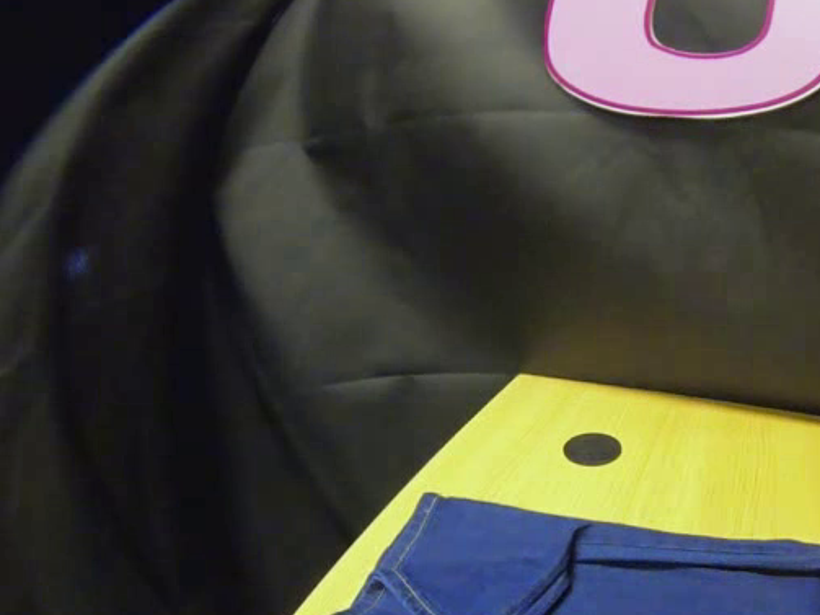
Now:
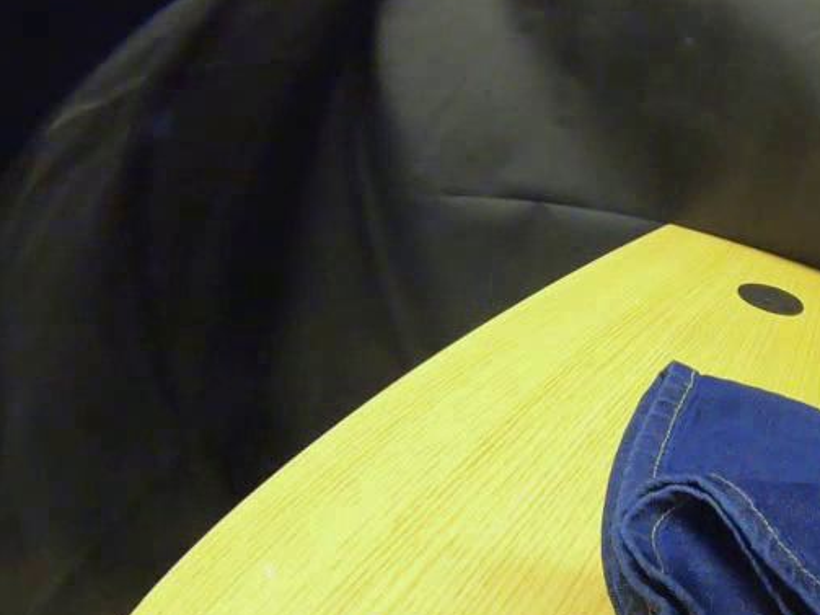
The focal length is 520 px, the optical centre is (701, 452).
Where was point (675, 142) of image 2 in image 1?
[496, 305]
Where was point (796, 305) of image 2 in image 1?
[617, 450]
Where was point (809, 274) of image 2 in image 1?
[643, 401]
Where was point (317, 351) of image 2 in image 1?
[268, 524]
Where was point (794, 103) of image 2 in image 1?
[580, 248]
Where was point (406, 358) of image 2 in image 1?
[343, 516]
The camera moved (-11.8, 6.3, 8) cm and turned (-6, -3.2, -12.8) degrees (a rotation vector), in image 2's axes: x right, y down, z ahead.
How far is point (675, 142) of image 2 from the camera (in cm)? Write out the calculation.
In image 1: (496, 305)
Lens distortion: too large to triangulate
Depth by eye ≈ 42.3 cm
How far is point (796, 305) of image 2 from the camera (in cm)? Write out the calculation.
In image 1: (617, 450)
Lens distortion: too large to triangulate
Depth by eye ≈ 40.4 cm
